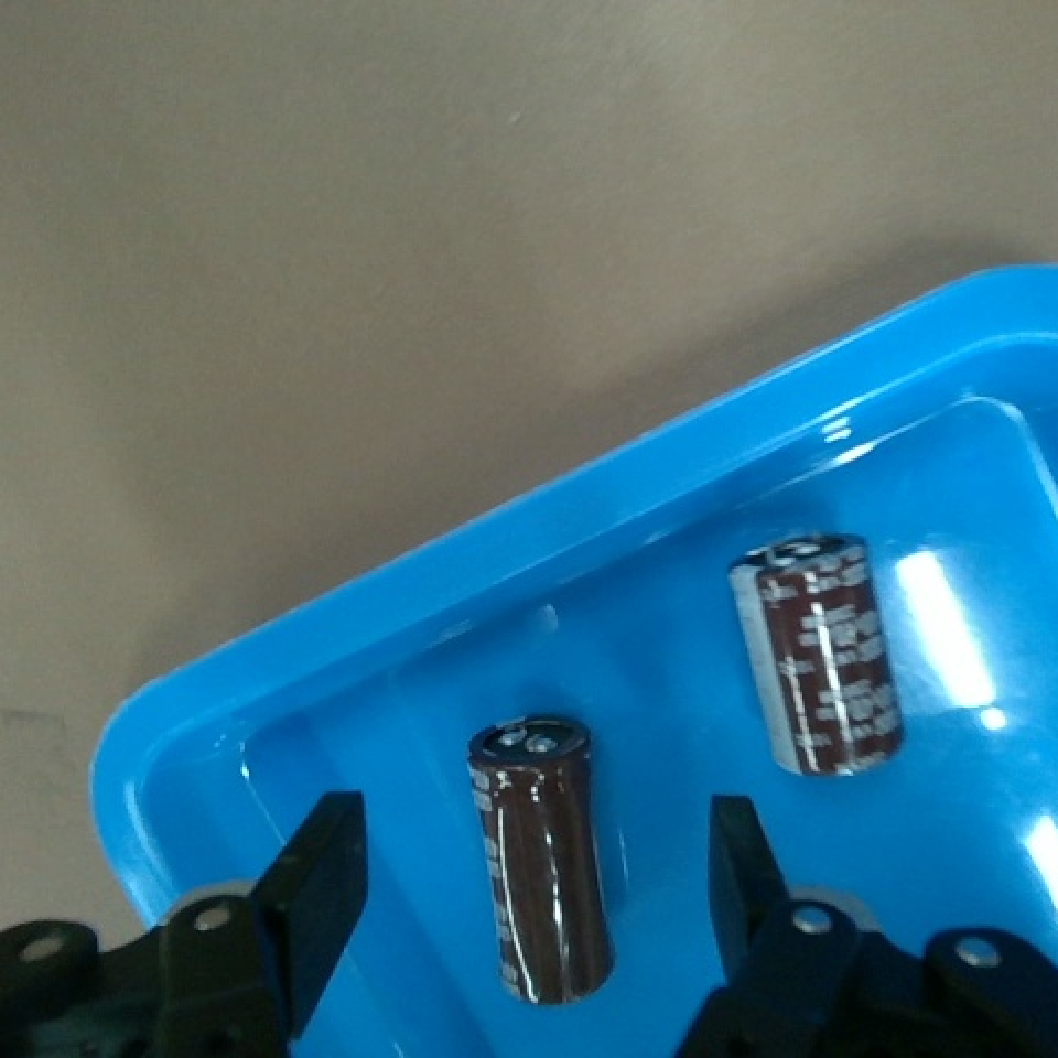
What's your best estimate of how long the dark brown cylindrical capacitor at pixel column 530, row 765 is?
a: 66 mm b: 143 mm
a
Determine the physical width of the dark brown cylindrical capacitor at pixel column 530, row 765. Answer in millimeters.
24 mm
How far does the dark brown cylindrical capacitor at pixel column 530, row 765 lie from the point of view of this shot?
a: 192 mm b: 326 mm
a
